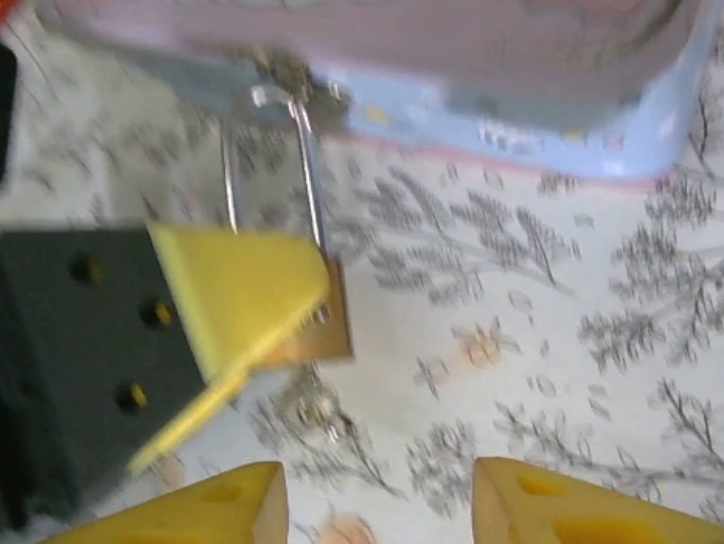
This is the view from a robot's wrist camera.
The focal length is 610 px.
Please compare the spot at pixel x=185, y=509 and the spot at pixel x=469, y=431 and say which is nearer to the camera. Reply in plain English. Checking the spot at pixel x=185, y=509 against the spot at pixel x=469, y=431, the one with less depth is the spot at pixel x=185, y=509.
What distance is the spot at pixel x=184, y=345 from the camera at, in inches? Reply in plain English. The estimated depth of the spot at pixel x=184, y=345 from the camera is 4.8 in.
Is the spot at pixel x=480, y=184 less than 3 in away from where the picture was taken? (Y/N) N.
